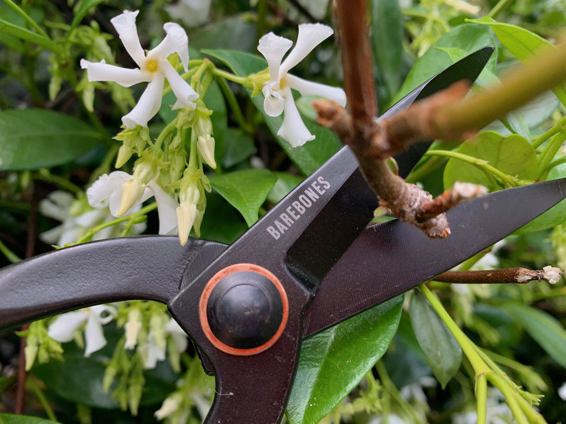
Operator: Tell me how wide the pivot bolt located at column 244, row 310 is. I need it in centimetres.
Robot: 1.9 cm
Operator: Say how far the metal blade located at column 359, row 192 is from the brown branch located at column 502, row 276. I need it in centimetres.
Robot: 3.7 cm
Operator: need width of the brown branch located at column 502, row 276
I need it in centimetres.
Robot: 0.3 cm
Operator: Set the gripper width for the orange ring: how wide is it (centimetres)?
Robot: 2.0 cm
